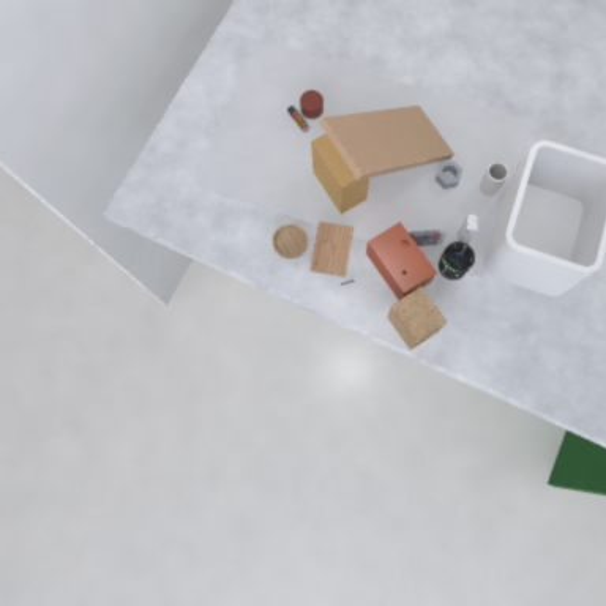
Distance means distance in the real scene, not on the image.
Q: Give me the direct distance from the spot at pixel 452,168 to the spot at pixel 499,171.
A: 7.7 centimeters
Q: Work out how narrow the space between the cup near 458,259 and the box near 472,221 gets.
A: 1.2 centimeters
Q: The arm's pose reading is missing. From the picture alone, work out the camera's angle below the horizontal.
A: 75°
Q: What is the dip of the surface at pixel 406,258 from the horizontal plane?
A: 0°
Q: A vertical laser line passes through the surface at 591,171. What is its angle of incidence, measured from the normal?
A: 90°
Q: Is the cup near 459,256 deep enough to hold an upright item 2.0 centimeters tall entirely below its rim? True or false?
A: true
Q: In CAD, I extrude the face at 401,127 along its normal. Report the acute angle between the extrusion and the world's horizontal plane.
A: 59°
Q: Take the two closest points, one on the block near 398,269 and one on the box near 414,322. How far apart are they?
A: 0.8 centimeters
